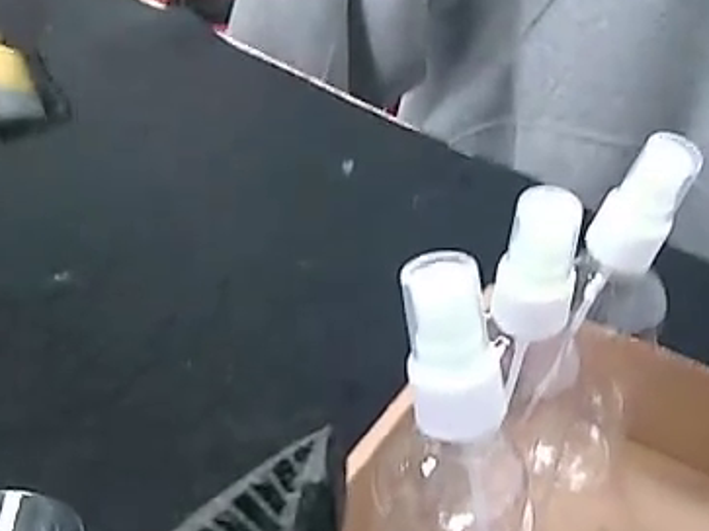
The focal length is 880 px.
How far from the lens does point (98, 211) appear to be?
448mm

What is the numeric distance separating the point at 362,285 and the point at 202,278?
7.3 cm

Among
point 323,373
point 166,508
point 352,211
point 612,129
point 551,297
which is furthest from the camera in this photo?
point 612,129

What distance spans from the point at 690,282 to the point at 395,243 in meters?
0.15

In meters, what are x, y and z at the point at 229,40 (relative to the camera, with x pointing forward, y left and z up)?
(0.585, 0.079, 0.144)

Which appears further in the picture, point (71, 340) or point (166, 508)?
point (71, 340)

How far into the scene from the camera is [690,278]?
42.5 cm

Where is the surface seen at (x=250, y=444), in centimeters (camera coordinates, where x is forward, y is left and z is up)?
(34.2, 4.0, -6.9)

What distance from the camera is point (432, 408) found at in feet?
0.71

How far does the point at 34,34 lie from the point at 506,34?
350 mm

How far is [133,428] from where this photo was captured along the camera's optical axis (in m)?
0.35

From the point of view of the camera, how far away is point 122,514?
31.7cm

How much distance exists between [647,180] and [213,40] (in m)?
0.38

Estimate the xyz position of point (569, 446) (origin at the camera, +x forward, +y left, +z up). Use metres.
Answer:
(0.341, -0.085, -0.072)

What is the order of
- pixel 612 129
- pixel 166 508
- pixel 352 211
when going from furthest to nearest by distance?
pixel 612 129
pixel 352 211
pixel 166 508

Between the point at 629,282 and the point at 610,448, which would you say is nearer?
the point at 629,282

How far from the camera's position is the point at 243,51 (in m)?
0.57

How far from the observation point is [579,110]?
2.162 feet

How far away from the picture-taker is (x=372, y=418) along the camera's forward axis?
1.157 ft

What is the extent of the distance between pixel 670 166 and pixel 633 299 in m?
0.05

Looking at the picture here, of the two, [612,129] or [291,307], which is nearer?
[291,307]

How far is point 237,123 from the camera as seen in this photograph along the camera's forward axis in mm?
511

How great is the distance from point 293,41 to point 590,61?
0.796ft
